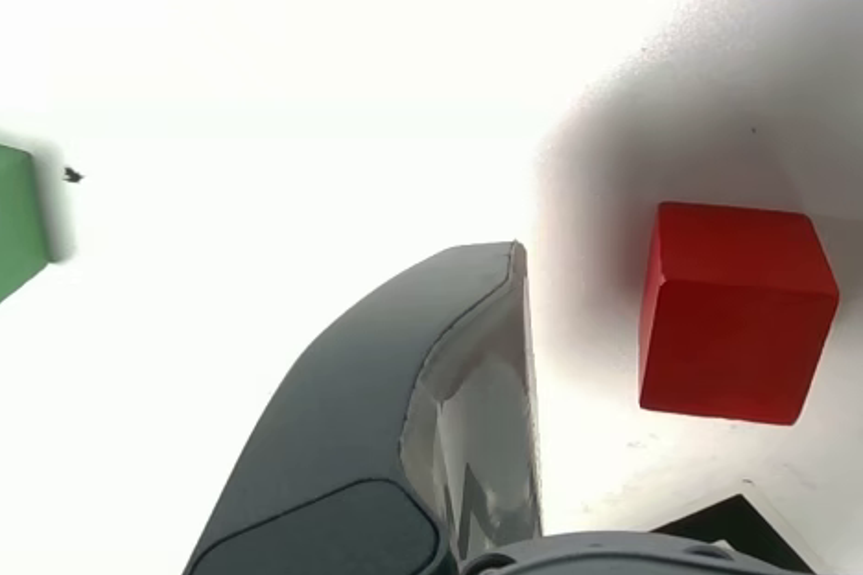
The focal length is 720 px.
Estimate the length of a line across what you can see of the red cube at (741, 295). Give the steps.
Real size ≈ 5.5 cm
Opposite edges: (727, 419), (751, 209)
Size in the image = √((751 - 727)² + (419 - 209)²) = 211 px
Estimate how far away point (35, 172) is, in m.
0.21
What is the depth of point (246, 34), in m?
0.18
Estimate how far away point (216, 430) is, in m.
0.27
